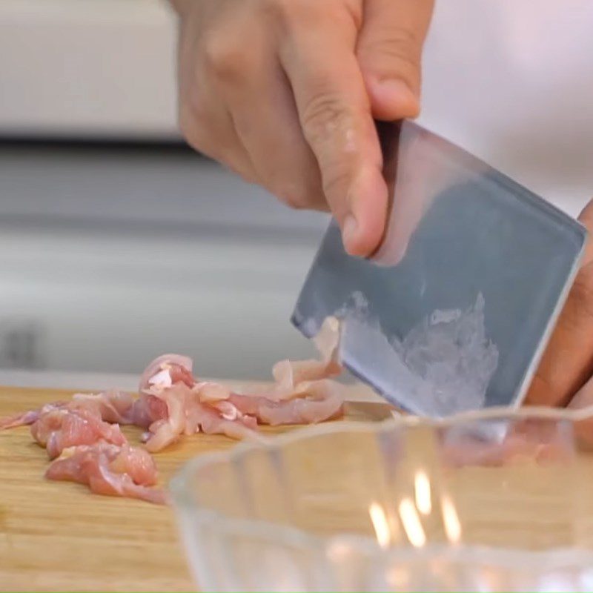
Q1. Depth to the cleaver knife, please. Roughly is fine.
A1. Depth: 0.61m.

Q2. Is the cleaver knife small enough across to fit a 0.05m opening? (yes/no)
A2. no

